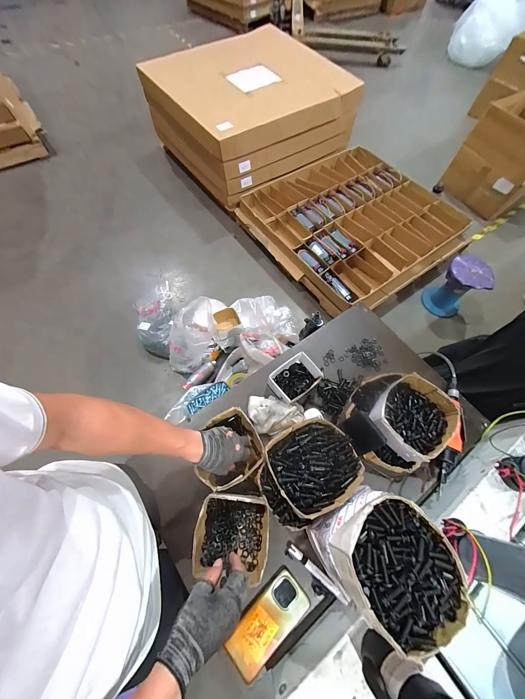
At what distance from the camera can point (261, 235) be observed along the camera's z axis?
1690mm

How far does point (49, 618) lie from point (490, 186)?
290.9 centimetres

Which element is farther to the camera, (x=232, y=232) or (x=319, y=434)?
(x=232, y=232)

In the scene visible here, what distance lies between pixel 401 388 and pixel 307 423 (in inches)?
9.68

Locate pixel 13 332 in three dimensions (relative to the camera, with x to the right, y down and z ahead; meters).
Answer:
(-1.419, -0.094, 1.495)

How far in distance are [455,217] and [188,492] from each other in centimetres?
210.1

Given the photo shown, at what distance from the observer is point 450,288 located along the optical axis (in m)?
1.45

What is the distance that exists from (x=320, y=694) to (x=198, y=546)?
0.976ft

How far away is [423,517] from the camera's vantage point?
1.246 feet

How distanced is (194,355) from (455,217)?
182.1 centimetres

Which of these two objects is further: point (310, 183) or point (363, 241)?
point (310, 183)

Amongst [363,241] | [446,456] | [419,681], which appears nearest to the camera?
[419,681]

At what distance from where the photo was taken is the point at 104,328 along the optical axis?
167.9cm

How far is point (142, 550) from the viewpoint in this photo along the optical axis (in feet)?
1.35

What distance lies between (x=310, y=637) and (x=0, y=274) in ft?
7.16

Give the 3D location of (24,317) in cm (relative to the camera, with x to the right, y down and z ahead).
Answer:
(-139.3, -18.9, 153.9)

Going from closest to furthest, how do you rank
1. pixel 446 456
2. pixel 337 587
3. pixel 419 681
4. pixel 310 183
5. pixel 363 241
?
pixel 419 681
pixel 337 587
pixel 446 456
pixel 363 241
pixel 310 183

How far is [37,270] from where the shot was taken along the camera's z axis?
161.1 cm

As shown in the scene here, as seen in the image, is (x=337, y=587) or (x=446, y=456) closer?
(x=337, y=587)

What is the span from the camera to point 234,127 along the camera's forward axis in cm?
146.2

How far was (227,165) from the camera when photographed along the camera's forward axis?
1526 millimetres

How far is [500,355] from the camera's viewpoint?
69.8cm

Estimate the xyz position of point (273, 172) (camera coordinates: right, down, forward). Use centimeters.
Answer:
(7.2, -117.8, 174.6)
